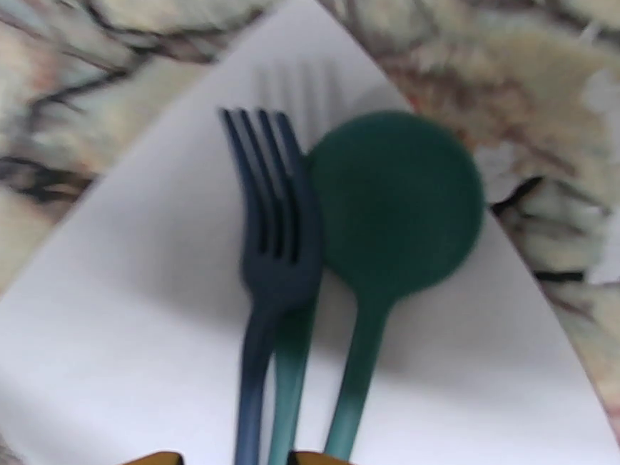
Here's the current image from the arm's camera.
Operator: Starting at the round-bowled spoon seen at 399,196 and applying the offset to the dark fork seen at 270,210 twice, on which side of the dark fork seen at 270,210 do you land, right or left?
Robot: left
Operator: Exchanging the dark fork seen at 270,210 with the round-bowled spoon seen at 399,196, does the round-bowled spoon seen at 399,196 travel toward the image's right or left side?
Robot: left
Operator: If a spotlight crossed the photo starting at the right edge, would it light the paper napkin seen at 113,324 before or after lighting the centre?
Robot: after
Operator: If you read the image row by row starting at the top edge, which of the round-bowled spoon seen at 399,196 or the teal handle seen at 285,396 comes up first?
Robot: the round-bowled spoon
